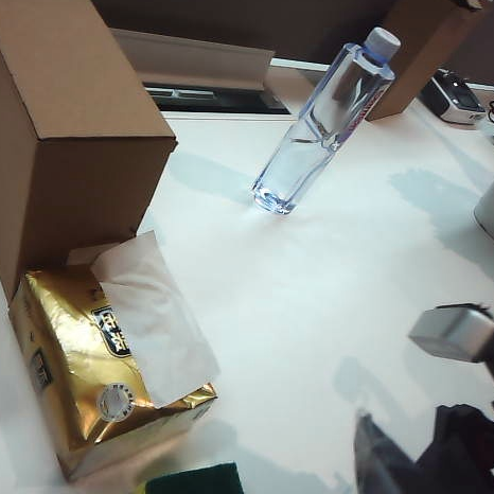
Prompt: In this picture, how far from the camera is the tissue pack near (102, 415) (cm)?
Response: ~29.7 centimetres

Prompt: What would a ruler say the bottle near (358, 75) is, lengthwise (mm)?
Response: ~236 millimetres

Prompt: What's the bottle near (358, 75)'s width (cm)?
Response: ~6.0 centimetres

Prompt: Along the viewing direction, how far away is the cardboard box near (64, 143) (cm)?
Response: ~27.5 centimetres

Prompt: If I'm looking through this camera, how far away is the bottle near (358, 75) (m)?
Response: ~0.485 metres

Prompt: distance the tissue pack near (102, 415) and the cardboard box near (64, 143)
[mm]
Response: ~165 millimetres

